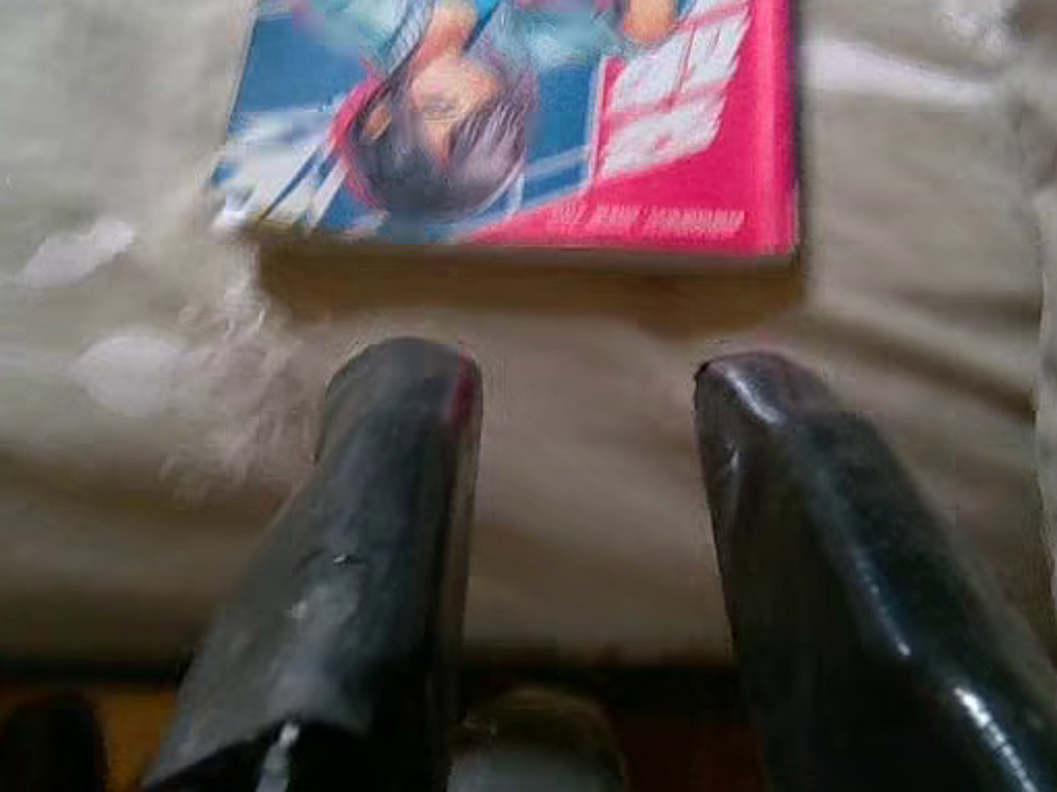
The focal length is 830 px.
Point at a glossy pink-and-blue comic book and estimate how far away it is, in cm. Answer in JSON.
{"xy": [529, 42], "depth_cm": 23.5}
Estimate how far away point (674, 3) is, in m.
0.234
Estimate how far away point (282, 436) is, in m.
0.221
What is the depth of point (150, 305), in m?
0.229
